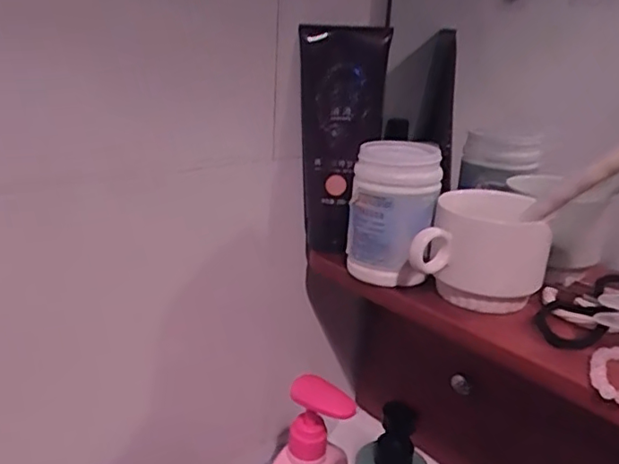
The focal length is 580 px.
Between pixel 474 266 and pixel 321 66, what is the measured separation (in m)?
0.19

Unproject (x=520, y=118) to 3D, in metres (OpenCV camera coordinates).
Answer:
(0.268, -0.144, 0.758)

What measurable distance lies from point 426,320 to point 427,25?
0.28 metres

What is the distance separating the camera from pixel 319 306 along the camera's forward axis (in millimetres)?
583

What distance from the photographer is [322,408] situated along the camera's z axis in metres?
0.44

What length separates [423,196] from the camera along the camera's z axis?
1.419 ft

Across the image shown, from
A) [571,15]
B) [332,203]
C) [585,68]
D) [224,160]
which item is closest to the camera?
[224,160]

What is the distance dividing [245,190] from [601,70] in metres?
0.59

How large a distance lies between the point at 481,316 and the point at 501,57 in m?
0.35

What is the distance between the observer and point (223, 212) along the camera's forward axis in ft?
1.63

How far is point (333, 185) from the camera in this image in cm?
49.1

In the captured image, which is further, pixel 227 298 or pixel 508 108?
pixel 508 108

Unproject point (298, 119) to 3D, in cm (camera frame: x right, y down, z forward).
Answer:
(-1.0, -9.7, 50.2)

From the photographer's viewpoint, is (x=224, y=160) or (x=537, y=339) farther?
(x=224, y=160)

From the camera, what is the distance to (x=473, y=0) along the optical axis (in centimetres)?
57.8

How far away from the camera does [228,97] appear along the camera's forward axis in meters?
0.40

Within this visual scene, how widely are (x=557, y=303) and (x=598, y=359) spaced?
0.07 meters

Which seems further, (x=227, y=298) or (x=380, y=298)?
(x=227, y=298)

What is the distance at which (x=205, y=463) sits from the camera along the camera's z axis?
21.82 inches

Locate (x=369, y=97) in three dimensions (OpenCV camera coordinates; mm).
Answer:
(48, -109, 472)

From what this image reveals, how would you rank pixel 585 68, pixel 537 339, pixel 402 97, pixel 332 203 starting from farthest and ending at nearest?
pixel 585 68
pixel 402 97
pixel 332 203
pixel 537 339

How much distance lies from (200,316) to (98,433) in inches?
5.71

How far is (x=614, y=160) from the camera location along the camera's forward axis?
1.112 ft
